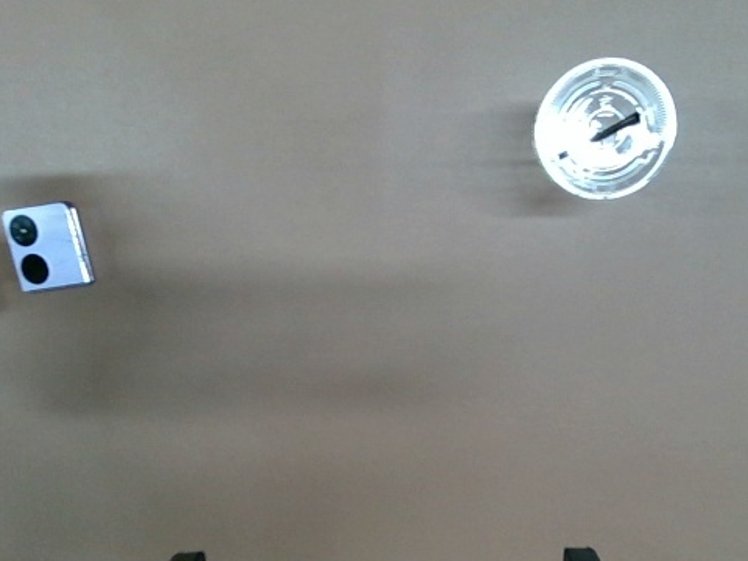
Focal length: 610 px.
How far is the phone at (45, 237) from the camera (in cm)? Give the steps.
Physical size: about 8.5 cm
Edges: (37, 206), (58, 287)
Size in pixels = sqrt((58 - 37)^2 + (287 - 206)^2) = 84 px
Distance = focal length * physical size / size in pixels = 610 * 8.5 / 84 = 61.7 cm
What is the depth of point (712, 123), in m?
0.549
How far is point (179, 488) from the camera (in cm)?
69.7
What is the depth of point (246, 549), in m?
0.707
